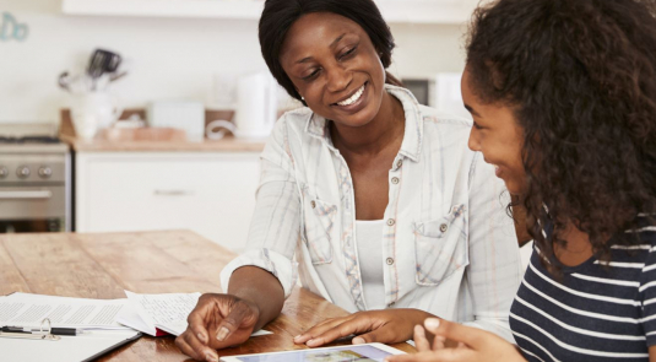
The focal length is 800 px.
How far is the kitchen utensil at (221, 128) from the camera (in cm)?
400.4
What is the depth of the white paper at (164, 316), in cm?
131.2
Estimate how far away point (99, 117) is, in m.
3.562
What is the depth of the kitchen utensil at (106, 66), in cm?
378.9
